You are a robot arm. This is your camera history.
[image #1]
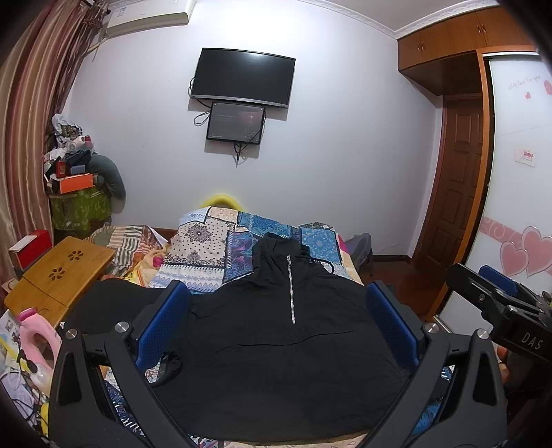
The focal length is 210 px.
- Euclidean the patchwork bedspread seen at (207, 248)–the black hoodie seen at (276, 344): 43.6cm
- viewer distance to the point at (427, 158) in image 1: 178.9cm
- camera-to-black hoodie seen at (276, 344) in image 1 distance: 35.8cm
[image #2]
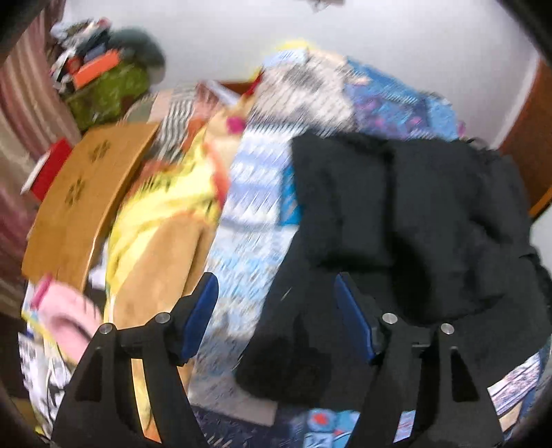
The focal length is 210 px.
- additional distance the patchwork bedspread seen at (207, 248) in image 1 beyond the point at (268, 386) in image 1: 43.7cm
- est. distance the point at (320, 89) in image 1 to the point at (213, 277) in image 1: 155.0cm
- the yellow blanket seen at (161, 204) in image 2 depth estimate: 22.9cm
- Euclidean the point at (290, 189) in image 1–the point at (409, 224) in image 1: 142.9cm
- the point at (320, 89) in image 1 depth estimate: 140.7cm
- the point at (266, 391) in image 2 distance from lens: 16.9cm
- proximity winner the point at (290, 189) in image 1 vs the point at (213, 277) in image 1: the point at (213, 277) in image 1
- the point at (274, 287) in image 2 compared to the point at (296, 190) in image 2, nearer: the point at (274, 287) in image 2
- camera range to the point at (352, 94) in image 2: 42.0cm
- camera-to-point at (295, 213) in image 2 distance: 29.4cm
